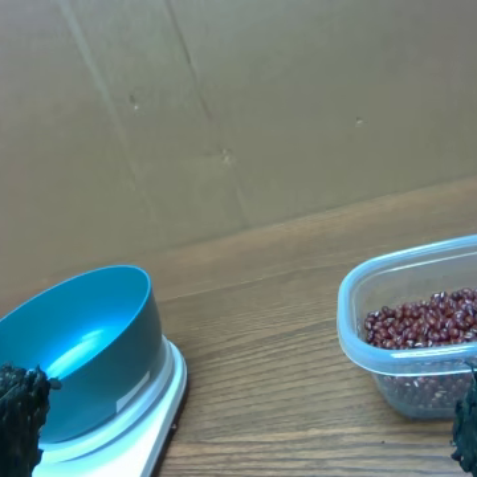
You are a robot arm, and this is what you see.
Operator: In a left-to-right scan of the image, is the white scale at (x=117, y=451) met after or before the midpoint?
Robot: Before
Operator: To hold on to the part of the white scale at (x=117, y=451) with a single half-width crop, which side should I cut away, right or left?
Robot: Right
